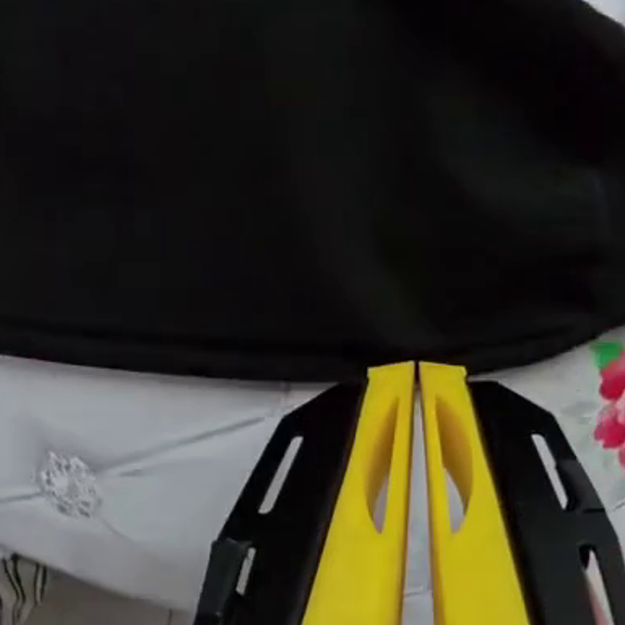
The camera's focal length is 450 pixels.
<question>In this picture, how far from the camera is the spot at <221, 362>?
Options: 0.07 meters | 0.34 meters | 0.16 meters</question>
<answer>0.16 meters</answer>
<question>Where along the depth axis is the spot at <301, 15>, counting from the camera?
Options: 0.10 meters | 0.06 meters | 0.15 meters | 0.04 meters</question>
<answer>0.15 meters</answer>
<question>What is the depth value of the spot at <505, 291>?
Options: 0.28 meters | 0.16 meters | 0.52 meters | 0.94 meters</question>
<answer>0.16 meters</answer>
